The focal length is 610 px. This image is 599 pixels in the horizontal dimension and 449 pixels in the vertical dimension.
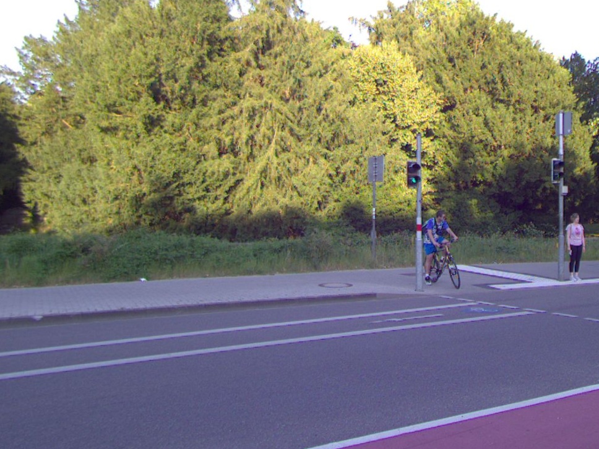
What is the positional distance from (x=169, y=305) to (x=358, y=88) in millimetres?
29383

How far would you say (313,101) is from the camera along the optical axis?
34.6 metres

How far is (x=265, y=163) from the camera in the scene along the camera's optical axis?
3489 centimetres

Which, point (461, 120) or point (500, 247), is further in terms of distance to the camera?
point (461, 120)

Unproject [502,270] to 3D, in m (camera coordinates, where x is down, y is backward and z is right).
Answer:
(1.26, -16.53, 5.68)

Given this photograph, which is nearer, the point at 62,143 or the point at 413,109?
the point at 413,109

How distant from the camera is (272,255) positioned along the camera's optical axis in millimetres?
17948

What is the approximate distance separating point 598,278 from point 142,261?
11.7 meters

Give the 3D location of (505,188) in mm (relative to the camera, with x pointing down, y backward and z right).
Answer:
(-2315, -39678, 13930)

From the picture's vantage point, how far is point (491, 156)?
37.1 m

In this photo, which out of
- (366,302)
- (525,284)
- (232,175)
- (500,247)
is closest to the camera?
(366,302)

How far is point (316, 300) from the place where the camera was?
1192 centimetres

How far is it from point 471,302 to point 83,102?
101ft

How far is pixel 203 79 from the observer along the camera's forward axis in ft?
122

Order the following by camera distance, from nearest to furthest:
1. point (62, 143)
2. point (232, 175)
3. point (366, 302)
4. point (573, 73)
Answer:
point (366, 302) → point (232, 175) → point (62, 143) → point (573, 73)

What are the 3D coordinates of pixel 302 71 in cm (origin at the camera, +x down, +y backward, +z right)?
(-869, -3602, 22)

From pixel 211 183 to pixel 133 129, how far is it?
6.11m

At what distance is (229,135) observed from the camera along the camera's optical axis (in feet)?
122

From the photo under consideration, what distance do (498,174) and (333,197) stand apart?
34.3ft

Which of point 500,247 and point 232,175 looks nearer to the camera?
point 500,247

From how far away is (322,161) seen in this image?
34.7 m

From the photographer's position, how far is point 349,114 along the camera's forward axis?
34.2 meters

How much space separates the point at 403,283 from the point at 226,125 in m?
23.4
